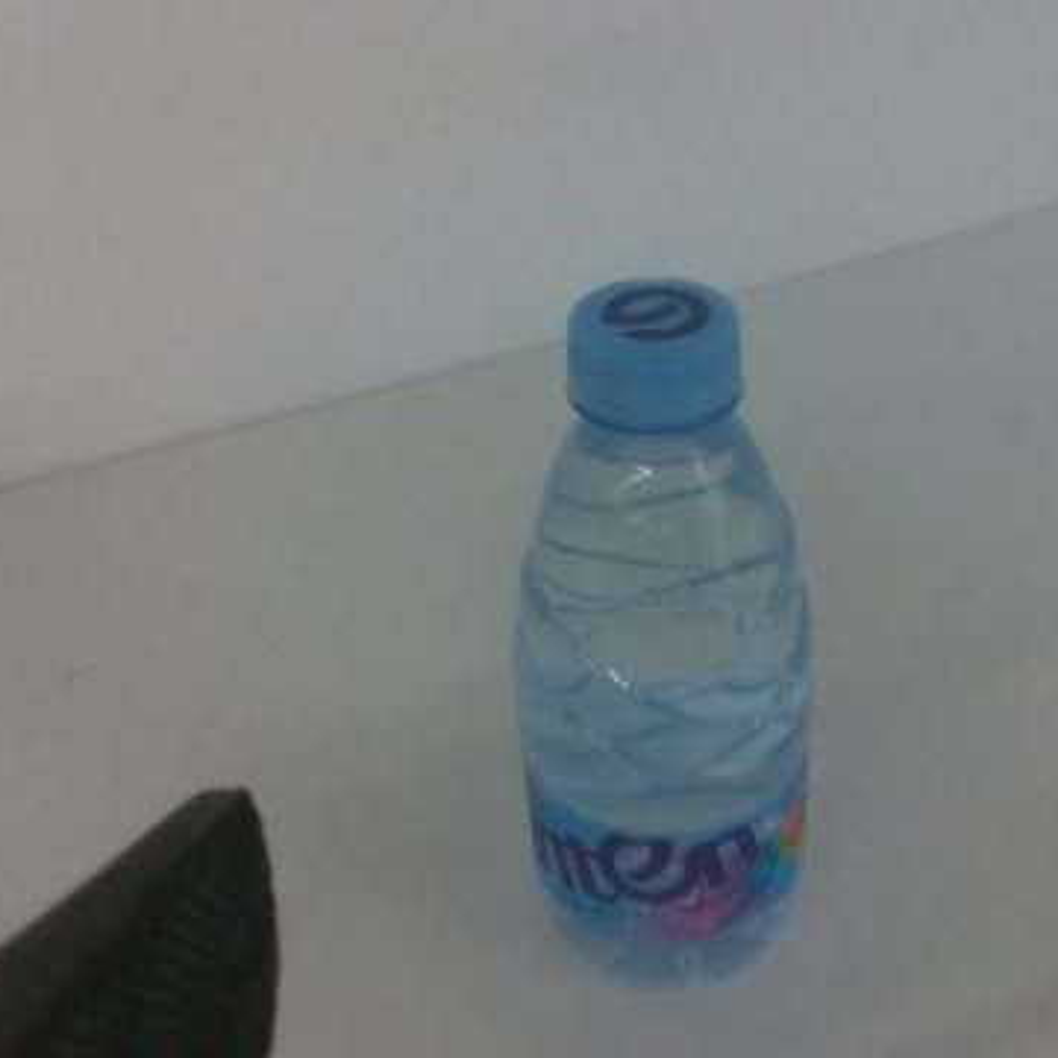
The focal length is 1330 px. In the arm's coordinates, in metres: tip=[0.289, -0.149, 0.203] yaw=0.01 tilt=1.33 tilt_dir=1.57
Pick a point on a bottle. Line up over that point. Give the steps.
Bottle: pixel (668, 633)
Spot straight below the gripper: below the picture
Offset right in the picture ≈ 0.002 m
Offset up in the picture ≈ 0.111 m
Picture right, in the arm's axes = (cos(yaw), sin(yaw)) = (cos(0.01), sin(0.01)) = (1.000, 0.010)
Picture up, in the arm's axes = (-sin(yaw), cos(yaw)) = (-0.010, 1.000)
Move = offset right * picture right + offset up * picture up = 0.002 * (1.000, 0.010) + 0.111 * (-0.010, 1.000) = (0.001, 0.111) m
New position = tip + move = (0.289, -0.149) + (0.001, 0.111) = (0.290, -0.038) m
Distance to move = sqrt(0.001^2 + 0.111^2) = 0.111 m
Lined up to begin with (within 0.02 m)? 0.111 >= 0.02, so no
